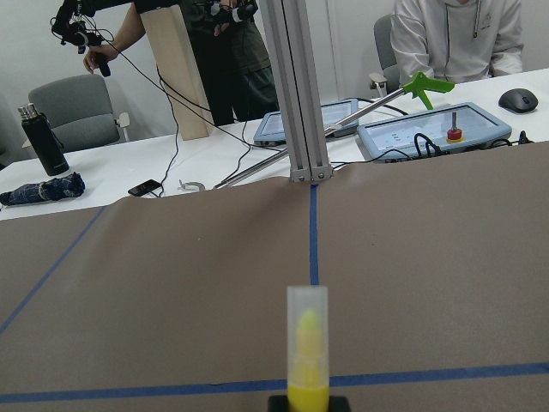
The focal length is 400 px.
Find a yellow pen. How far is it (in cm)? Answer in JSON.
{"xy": [307, 300], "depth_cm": 15.9}
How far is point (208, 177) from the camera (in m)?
1.030
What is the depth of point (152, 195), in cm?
100.4
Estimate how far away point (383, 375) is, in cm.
34.0
